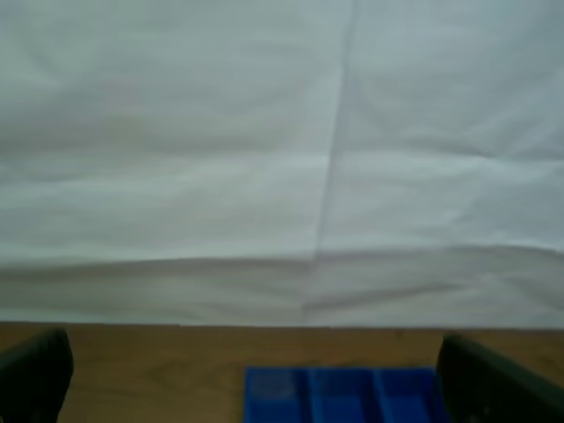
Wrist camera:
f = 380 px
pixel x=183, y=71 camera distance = 43.3 centimetres.
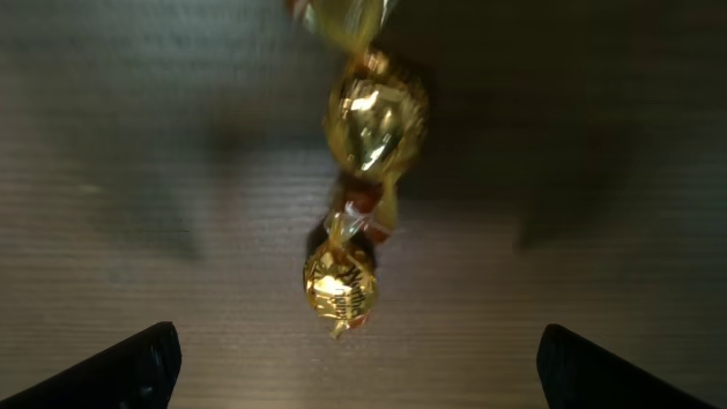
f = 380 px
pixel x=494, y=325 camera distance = 14.1 centimetres.
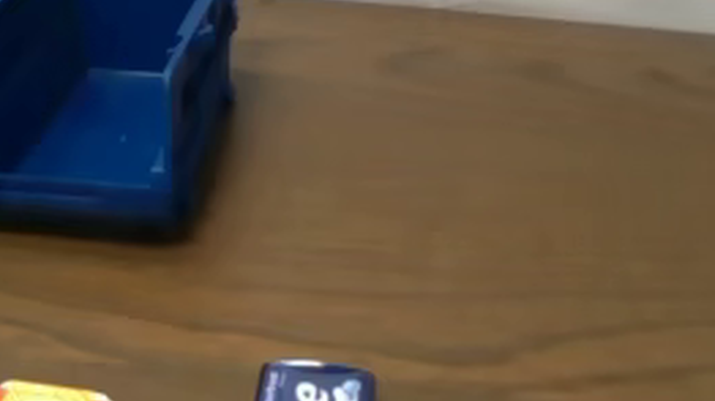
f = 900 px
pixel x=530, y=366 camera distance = 34.4 centimetres.
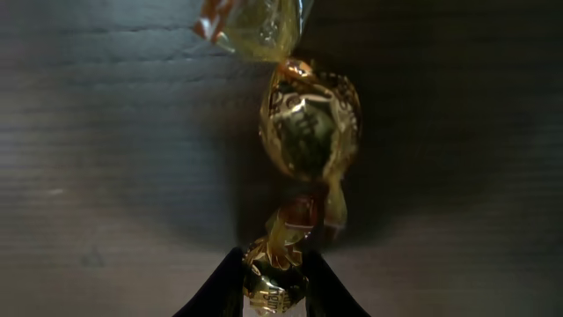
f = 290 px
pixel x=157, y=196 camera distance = 8.8 centimetres.
